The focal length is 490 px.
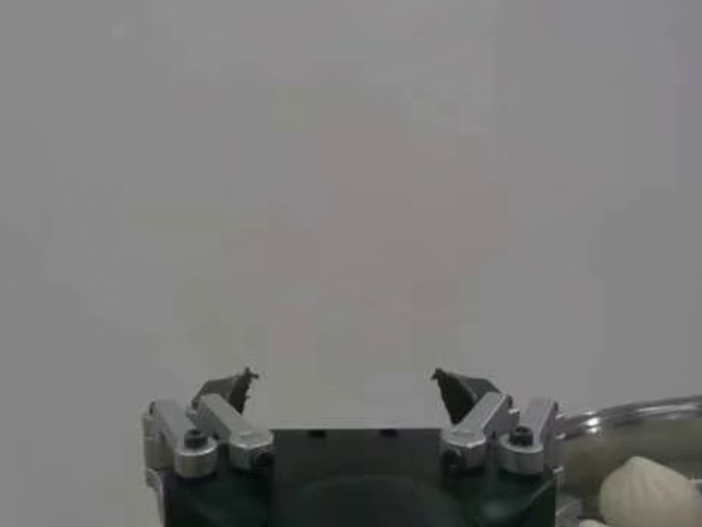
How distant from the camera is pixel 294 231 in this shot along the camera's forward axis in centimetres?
47.8

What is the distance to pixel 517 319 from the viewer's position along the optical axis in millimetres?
512

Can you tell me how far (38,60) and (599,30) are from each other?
0.54 m

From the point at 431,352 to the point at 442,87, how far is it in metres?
0.26

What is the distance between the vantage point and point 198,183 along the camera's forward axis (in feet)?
1.52

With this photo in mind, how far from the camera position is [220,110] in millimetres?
461

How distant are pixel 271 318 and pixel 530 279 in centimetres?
26.4

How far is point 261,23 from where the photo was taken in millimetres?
458

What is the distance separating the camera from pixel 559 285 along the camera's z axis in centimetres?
51.4

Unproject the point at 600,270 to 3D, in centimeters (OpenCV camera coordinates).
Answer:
(25.4, 0.7, 51.7)

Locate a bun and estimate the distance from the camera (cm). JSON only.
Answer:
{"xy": [653, 494], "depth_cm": 40.2}

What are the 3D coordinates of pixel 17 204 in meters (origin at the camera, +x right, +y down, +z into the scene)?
(-0.320, -0.057, 0.449)

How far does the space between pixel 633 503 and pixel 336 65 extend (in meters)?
0.46

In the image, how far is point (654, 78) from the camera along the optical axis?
0.50m

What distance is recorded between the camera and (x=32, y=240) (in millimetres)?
453
